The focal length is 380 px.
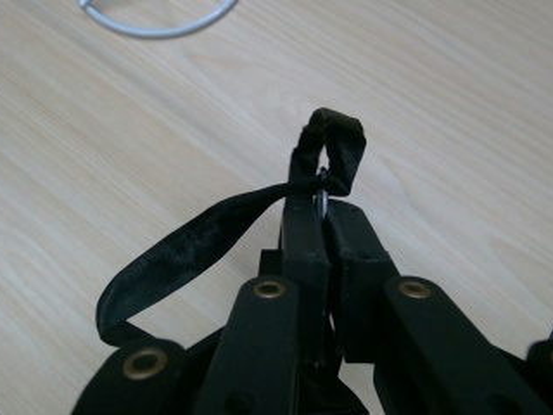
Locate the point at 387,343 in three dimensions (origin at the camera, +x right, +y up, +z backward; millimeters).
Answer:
(22, -26, -72)

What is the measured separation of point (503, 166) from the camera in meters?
0.25

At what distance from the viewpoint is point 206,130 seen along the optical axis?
0.838 feet

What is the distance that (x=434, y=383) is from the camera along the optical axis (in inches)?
2.04

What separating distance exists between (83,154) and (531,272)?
0.981 feet

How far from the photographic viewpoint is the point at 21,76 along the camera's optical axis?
0.870 ft

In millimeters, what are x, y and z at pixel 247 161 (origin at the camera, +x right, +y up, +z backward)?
(-19, 30, -249)

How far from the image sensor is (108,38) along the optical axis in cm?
27.5

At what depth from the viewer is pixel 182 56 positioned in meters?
0.27

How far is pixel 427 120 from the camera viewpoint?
0.859 ft

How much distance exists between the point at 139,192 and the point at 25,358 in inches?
4.44

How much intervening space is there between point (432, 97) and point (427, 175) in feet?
0.20

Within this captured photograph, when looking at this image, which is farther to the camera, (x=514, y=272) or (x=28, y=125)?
(x=28, y=125)

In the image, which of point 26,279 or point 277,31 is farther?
point 277,31

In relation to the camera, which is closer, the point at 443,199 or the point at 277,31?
the point at 443,199

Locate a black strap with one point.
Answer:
(180, 251)

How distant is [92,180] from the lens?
0.800 feet
